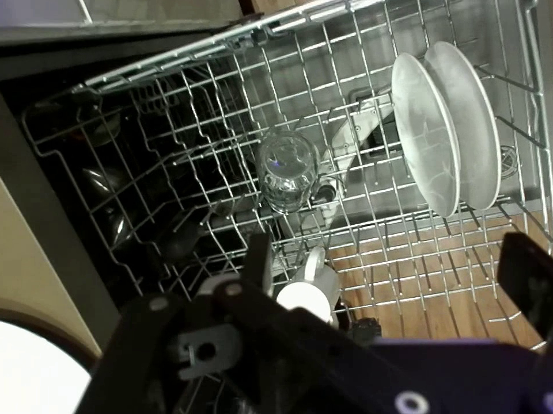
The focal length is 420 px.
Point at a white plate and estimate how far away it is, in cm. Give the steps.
Location: (449, 66)
Endpoints: (447, 42), (490, 206)
Apparent size = √((490 - 447)² + (206 - 42)²) = 170 px
Actual size ≈ 17.8 cm
Depth = focal length · actual size / apparent size = 420 · 17.8 / 170 = 44.0 cm
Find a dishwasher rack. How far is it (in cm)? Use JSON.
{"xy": [165, 121], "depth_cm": 63.6}
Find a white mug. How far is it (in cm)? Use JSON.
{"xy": [310, 292], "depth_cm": 60.1}
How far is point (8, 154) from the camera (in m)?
0.340
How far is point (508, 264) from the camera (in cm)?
15.6
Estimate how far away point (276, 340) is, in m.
0.089
